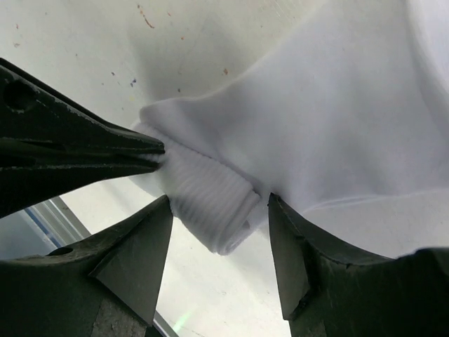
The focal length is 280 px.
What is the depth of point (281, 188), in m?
0.146
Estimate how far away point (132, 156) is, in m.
0.125
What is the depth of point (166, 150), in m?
0.148
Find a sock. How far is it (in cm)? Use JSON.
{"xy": [335, 121], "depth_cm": 12.1}
